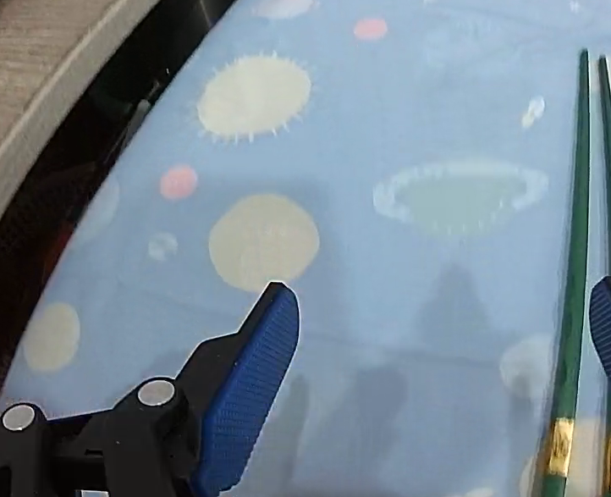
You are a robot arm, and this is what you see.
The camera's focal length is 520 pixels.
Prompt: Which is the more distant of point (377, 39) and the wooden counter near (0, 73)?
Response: point (377, 39)

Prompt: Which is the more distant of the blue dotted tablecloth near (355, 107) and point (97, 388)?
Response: blue dotted tablecloth near (355, 107)

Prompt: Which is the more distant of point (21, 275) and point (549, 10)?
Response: point (21, 275)

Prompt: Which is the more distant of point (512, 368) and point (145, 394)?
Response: point (512, 368)

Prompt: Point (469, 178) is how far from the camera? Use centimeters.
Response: 21.4

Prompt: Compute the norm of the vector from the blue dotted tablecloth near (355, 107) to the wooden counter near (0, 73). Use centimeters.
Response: 18.5

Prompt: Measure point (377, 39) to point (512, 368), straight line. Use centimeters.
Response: 19.5

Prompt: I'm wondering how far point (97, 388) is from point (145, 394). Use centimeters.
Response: 13.3

